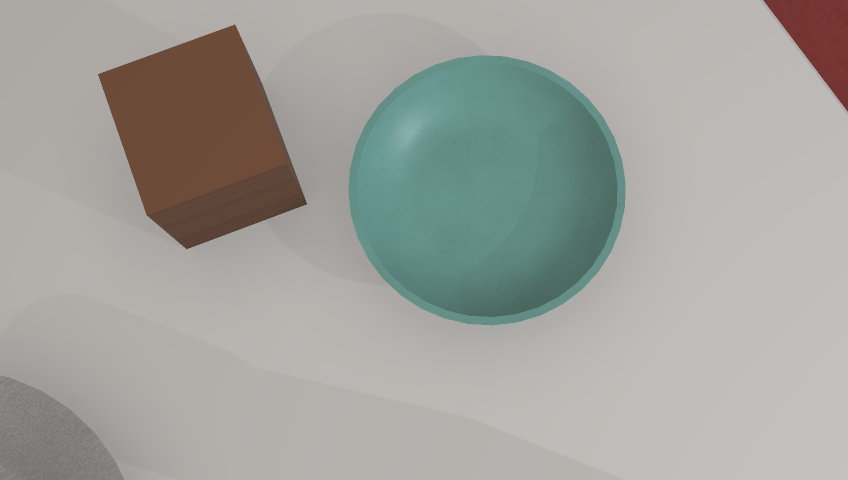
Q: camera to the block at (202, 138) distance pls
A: 0.383 m
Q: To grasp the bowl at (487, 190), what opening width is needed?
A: 0.101 m
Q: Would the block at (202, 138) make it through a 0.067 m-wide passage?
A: yep
